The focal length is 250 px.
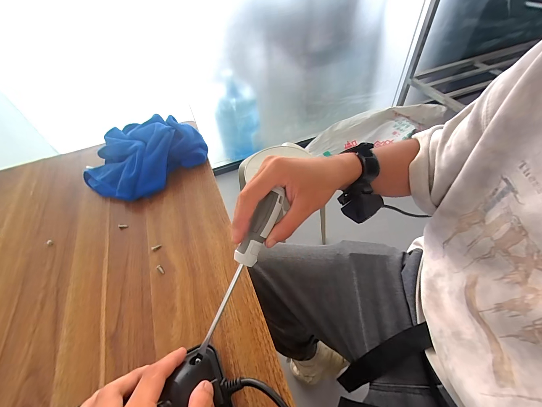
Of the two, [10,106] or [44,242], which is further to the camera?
[10,106]

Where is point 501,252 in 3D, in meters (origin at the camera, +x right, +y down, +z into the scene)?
(0.239, 0.051, 0.259)

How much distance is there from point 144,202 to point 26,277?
180mm

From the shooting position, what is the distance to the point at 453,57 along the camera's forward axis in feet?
5.212

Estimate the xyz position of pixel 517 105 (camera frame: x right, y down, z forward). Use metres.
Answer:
(0.215, -0.085, 0.217)

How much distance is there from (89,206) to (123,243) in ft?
0.382

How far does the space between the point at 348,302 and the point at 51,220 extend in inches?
20.36

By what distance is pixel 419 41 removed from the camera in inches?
53.24

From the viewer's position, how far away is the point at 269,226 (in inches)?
9.92

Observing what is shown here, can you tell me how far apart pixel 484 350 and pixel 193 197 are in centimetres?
42.9

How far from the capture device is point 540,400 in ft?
0.702

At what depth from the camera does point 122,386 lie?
0.658 feet

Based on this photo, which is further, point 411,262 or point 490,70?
point 490,70

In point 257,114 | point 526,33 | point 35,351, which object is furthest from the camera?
point 526,33

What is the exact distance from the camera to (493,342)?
0.883 ft

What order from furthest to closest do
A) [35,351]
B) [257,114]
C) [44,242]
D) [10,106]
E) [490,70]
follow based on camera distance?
[490,70] → [257,114] → [10,106] → [44,242] → [35,351]

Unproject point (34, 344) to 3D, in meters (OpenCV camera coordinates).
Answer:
(-0.269, 0.161, 0.284)

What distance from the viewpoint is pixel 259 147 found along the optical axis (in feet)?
5.047

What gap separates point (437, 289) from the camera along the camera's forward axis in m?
0.357

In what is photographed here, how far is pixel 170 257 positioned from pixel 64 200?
25.5 cm

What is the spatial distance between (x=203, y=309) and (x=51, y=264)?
245 mm

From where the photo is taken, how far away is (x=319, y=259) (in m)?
0.483
